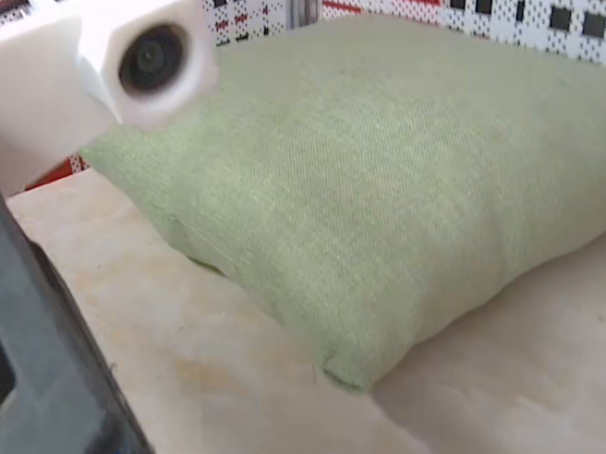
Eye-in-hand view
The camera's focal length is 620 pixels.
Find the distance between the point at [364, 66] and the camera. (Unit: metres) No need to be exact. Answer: 0.55 m
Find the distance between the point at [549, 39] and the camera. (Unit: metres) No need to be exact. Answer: 0.69 m
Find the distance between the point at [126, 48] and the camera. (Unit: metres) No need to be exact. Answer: 0.15 m
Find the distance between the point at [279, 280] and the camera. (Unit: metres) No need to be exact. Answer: 0.41 m
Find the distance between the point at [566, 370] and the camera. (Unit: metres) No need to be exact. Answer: 0.51 m
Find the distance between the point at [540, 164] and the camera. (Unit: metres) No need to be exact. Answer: 0.48 m
